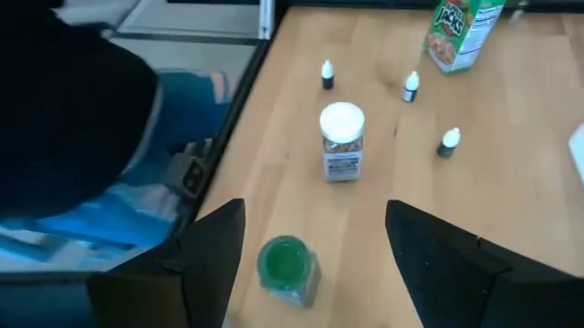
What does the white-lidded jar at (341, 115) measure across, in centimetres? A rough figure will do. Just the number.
4
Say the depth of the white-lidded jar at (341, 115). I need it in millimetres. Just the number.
304
